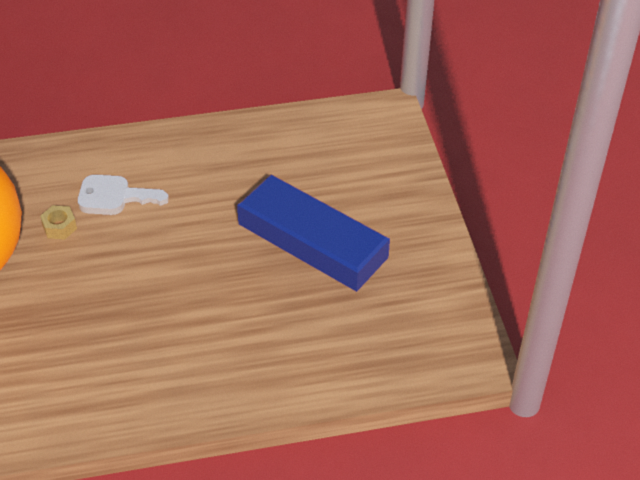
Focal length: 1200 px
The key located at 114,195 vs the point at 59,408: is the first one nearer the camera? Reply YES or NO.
NO.
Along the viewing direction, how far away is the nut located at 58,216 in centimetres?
Roughly 50.7 cm.
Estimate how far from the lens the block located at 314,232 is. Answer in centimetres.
Roughly 48.7 cm.
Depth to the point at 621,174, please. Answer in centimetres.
Roughly 54.6 cm.
